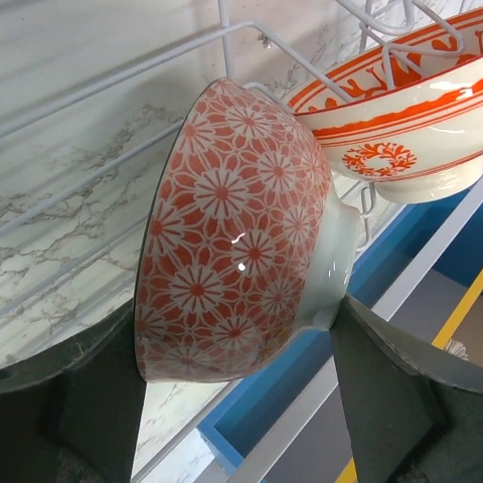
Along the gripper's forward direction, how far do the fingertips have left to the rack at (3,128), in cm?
around 3 cm
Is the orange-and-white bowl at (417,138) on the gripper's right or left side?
right
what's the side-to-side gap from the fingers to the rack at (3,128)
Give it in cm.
8 cm to the left
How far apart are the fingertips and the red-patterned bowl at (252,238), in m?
around 0.05 m
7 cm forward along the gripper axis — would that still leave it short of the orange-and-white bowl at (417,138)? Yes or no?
no
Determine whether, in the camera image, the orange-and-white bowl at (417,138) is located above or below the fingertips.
above
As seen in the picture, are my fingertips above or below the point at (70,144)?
below
